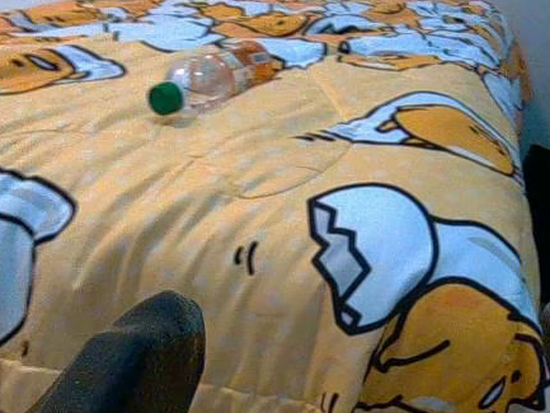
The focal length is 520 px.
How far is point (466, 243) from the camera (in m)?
0.38
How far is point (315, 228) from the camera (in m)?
0.38
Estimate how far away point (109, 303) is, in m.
0.40
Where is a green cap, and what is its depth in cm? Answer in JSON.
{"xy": [165, 97], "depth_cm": 47.2}
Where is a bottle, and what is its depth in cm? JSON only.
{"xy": [207, 78], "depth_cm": 51.0}
